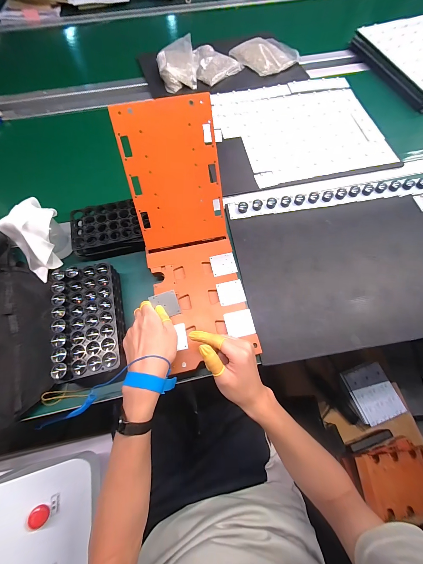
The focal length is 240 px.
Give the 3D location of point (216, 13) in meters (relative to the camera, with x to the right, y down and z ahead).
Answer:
(0.022, -1.110, 0.981)

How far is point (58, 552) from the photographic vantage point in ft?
1.316

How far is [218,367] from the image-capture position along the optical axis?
333 millimetres

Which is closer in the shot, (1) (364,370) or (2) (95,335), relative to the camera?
(2) (95,335)

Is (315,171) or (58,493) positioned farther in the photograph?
(315,171)

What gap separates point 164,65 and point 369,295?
819mm

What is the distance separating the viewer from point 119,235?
481 millimetres

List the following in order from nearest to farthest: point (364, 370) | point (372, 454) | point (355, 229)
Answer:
point (355, 229), point (372, 454), point (364, 370)

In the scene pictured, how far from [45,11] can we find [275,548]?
5.488 ft

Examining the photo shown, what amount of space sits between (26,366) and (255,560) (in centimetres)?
48.1

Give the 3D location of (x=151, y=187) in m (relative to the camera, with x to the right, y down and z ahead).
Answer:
(-0.105, -0.166, 0.420)

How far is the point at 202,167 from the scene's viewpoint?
418 mm

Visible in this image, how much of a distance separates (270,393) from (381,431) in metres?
0.716

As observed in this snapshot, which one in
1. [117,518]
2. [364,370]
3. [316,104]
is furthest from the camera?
[364,370]

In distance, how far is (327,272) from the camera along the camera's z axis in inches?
19.08

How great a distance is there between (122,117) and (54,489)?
2.127 feet

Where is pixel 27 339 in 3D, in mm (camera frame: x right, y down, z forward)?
(-338, 105, 436)

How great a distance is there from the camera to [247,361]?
0.334m

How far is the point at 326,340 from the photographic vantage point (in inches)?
17.27

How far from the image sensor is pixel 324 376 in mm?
896

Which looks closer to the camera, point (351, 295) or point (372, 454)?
point (351, 295)

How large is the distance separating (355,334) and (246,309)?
207mm

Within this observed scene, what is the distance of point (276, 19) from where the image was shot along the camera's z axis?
1.009m
